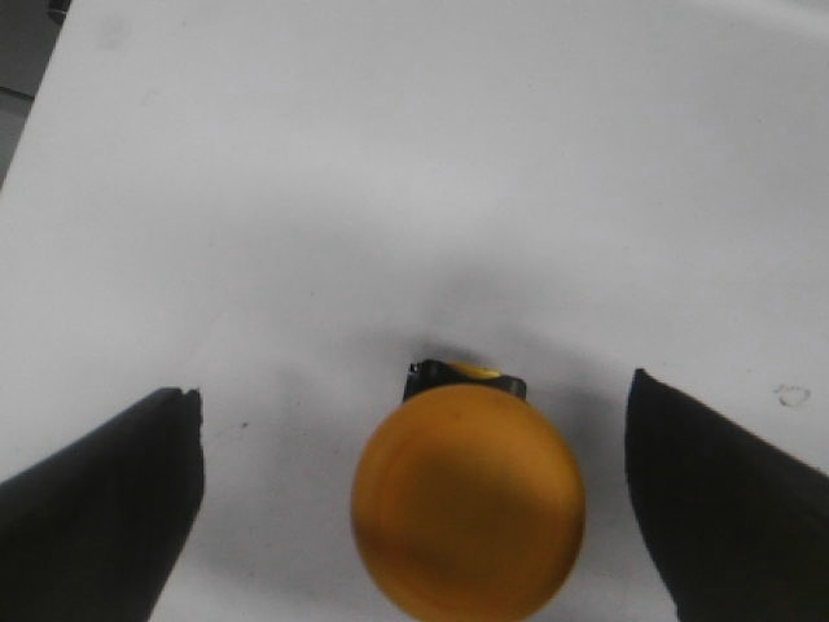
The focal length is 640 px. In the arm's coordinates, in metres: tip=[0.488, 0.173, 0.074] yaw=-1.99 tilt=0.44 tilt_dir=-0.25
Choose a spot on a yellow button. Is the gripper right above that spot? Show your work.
Yellow button: pixel (468, 498)
Going straight down, the gripper lands at: (413, 466)
Gap right in the picture ≈ 0.010 m
Gap up in the picture ≈ -0.002 m
Picture right, in the arm's axes = (cos(yaw), sin(yaw)) = (cos(-1.99), sin(-1.99)) = (-0.407, -0.913)
Picture up, in the arm's axes = (-sin(yaw), cos(yaw)) = (0.913, -0.407)
Move = gap right × picture right + gap up × picture up = 0.010 × (-0.407, -0.913) + (-0.002) × (0.913, -0.407) = (-0.006, -0.008) m
Goal = tip + move = (0.488, 0.173) + (-0.006, -0.008) = (0.482, 0.165) m
Length of the move = √((-0.006)² + (-0.008)²) = 0.010 m
Lined up (within 0.02 m)? 0.010 < 0.02, so yes
